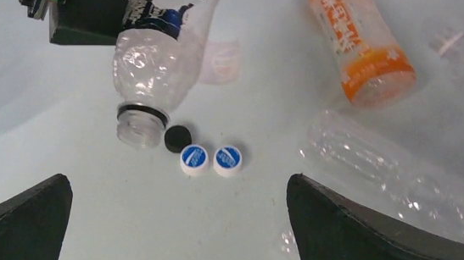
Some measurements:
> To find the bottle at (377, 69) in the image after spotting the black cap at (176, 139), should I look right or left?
Right.
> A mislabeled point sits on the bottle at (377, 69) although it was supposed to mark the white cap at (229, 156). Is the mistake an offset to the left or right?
Right.
